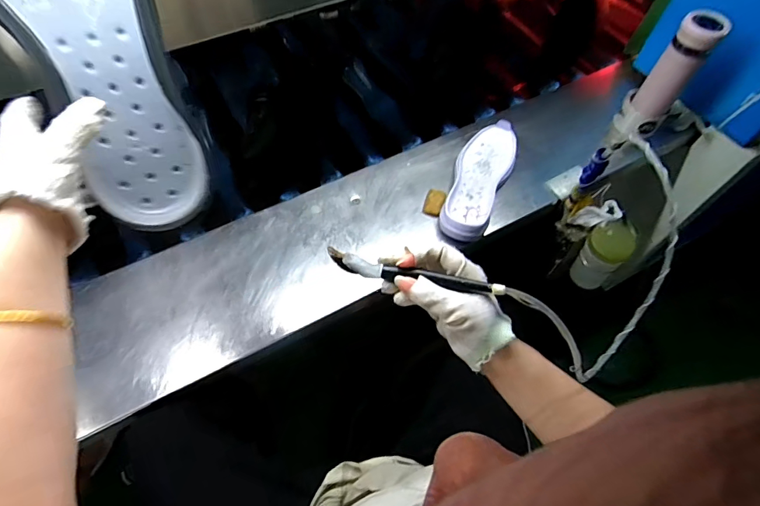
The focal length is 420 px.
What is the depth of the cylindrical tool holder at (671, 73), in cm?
78.8
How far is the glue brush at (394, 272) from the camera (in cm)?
39.2
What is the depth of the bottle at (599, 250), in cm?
83.3
